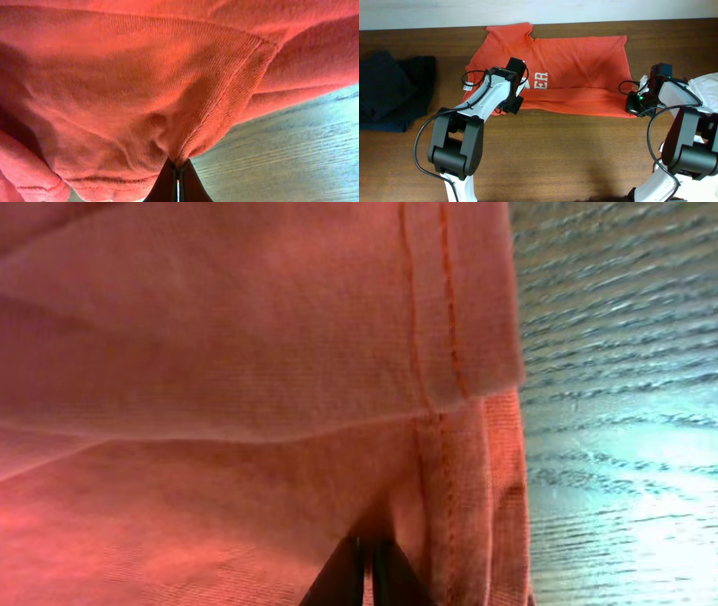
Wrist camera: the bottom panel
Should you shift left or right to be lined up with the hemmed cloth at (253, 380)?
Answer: left
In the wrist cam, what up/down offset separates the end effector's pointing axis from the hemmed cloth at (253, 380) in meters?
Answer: 0.044 m up
